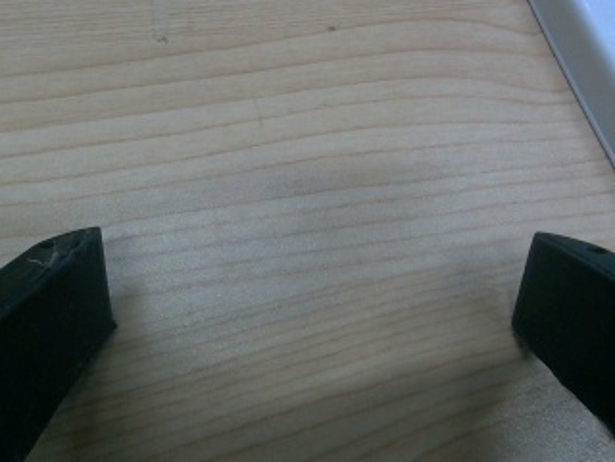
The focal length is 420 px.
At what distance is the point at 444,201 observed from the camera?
114 millimetres

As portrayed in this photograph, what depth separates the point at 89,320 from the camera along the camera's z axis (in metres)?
0.073

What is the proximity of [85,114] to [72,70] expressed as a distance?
1.9cm

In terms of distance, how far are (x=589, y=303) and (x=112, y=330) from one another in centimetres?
9.3

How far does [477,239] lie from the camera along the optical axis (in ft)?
0.360

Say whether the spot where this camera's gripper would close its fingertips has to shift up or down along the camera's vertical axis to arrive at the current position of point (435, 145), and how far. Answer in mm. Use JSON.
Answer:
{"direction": "up", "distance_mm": 32}

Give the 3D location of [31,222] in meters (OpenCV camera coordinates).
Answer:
(-0.072, -0.002, 0.102)

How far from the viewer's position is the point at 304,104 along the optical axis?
0.124 meters

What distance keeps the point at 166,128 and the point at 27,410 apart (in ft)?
0.267

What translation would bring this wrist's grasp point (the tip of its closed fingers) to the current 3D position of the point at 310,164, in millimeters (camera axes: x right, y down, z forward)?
(1, -26, 2)

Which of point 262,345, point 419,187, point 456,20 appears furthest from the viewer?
point 456,20

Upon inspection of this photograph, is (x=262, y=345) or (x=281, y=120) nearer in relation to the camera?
(x=262, y=345)

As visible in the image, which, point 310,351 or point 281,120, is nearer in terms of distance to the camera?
point 310,351

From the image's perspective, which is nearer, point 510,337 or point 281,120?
point 510,337

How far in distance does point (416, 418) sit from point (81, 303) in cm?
7.2

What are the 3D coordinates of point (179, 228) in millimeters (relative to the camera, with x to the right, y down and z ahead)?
(-33, -1, 105)

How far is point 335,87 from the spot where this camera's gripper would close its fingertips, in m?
0.053

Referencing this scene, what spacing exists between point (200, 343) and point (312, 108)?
73 mm

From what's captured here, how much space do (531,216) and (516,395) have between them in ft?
0.151

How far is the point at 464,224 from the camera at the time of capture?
11.1 centimetres

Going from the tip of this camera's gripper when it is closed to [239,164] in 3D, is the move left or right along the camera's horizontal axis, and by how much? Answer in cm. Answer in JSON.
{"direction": "left", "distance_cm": 1.9}

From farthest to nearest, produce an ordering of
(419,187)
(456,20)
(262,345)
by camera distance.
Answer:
(456,20) → (419,187) → (262,345)

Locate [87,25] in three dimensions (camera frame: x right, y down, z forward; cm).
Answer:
(-7.3, -6.8, 13.2)

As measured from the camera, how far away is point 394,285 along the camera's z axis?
0.103 meters

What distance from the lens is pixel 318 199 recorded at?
0.365 ft

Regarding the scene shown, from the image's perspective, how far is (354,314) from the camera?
99 mm

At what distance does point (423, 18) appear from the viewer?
0.143 m
